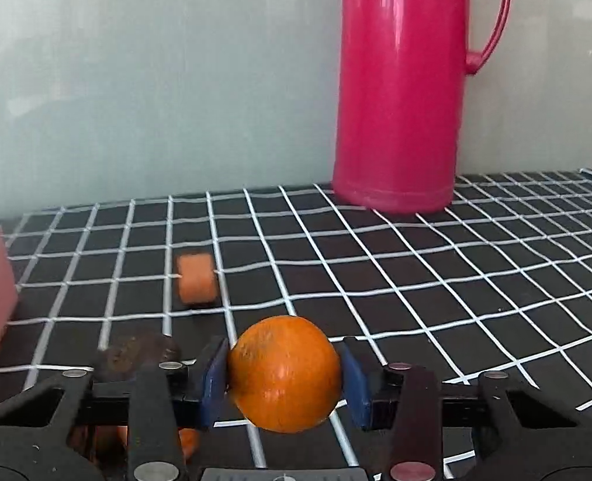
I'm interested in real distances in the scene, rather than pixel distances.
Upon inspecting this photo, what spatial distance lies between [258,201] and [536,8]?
0.477 metres

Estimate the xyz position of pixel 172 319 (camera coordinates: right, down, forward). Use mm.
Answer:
(-77, 49, 262)

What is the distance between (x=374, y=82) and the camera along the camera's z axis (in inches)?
15.19

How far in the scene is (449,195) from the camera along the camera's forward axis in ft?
1.448

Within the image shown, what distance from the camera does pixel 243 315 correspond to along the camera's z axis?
26.9 cm

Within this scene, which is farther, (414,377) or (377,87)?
(377,87)

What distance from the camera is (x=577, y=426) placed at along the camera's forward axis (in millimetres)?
69

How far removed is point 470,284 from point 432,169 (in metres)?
0.147

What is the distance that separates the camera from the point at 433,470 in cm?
6.2

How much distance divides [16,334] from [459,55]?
435mm

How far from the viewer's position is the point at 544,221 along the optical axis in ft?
1.365

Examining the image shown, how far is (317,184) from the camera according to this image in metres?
0.482

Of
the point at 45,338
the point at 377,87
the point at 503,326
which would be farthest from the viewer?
the point at 377,87

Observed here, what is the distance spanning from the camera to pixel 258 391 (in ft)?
0.396

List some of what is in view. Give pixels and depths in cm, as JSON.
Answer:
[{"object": "tall pink thermos", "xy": [408, 31], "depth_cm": 35.6}, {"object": "checked tablecloth", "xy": [490, 306], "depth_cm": 28.0}, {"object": "small orange chunk", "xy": [198, 278], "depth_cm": 26.4}, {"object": "dark brown fruit", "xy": [137, 350], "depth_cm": 19.2}]

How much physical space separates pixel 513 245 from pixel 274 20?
332mm

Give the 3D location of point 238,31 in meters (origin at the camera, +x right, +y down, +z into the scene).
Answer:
(-0.059, -0.221, 0.422)

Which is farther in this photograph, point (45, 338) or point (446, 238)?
point (446, 238)
